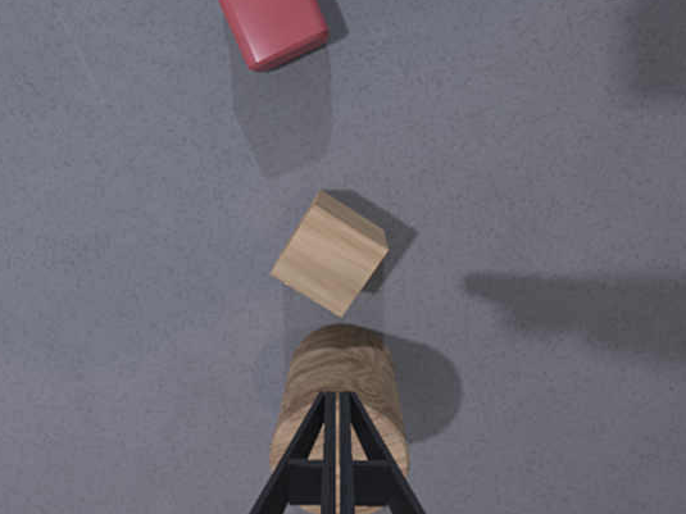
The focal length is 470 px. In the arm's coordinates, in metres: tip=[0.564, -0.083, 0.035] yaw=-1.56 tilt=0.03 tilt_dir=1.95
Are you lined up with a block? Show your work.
Block: at (331, 254)
Going straight down, the gripper lands at: (342, 288)
Error right in the image ~ -0.005 m
Error up in the image ~ 0.016 m
Image right, in the arm's axes = (cos(yaw), sin(yaw)) = (cos(-1.56), sin(-1.56)) = (0.011, -1.000)
Image up, in the arm's axes = (-sin(yaw), cos(yaw)) = (1.000, 0.011)
Move = error right * image right + error up * image up = -0.005 * (0.011, -1.000) + 0.016 * (1.000, 0.011) = (0.016, 0.005) m
Target = tip + move = (0.564, -0.083) + (0.016, 0.005) = (0.580, -0.078) m
Length of the move = sqrt(0.016**2 + 0.005**2) = 0.017 m
Lined up (within 0.02 m)? 0.017 < 0.02, so yes
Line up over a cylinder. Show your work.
Cylinder: at (340, 371)
Going straight down, the gripper lands at: (342, 288)
Error right in the image ~ -0.001 m
Error up in the image ~ -0.035 m
Image right, in the arm's axes = (cos(yaw), sin(yaw)) = (cos(-1.56), sin(-1.56)) = (0.011, -1.000)
Image up, in the arm's axes = (-sin(yaw), cos(yaw)) = (1.000, 0.011)
Move = error right * image right + error up * image up = -0.001 * (0.011, -1.000) + (-0.035) * (1.000, 0.011) = (-0.035, 0.001) m
Target = tip + move = (0.564, -0.083) + (-0.035, 0.001) = (0.529, -0.082) m
Length of the move = sqrt((-0.035)**2 + 0.001**2) = 0.035 m
Lined up already (within 0.02 m)? 0.035 >= 0.02, so no
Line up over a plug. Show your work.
Plug: at (271, 8)
Going straight down, the gripper lands at: (342, 288)
Error right in the image ~ -0.030 m
Error up in the image ~ 0.119 m
Image right, in the arm's axes = (cos(yaw), sin(yaw)) = (cos(-1.56), sin(-1.56)) = (0.011, -1.000)
Image up, in the arm's axes = (-sin(yaw), cos(yaw)) = (1.000, 0.011)
Move = error right * image right + error up * image up = -0.030 * (0.011, -1.000) + 0.119 * (1.000, 0.011) = (0.119, 0.031) m
Target = tip + move = (0.564, -0.083) + (0.119, 0.031) = (0.683, -0.052) m
Length of the move = sqrt(0.119**2 + 0.031**2) = 0.123 m
Lined up already (within 0.02 m)? 0.123 >= 0.02, so no
